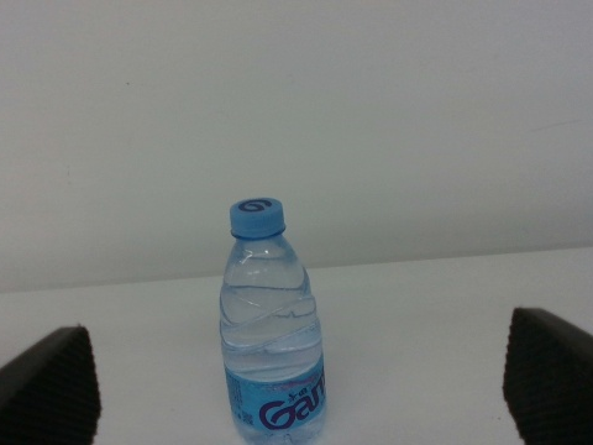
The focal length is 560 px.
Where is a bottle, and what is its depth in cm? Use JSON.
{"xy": [272, 344], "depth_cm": 32.3}
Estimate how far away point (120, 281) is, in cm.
65.9
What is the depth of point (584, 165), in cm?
61.7
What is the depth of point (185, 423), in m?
0.396
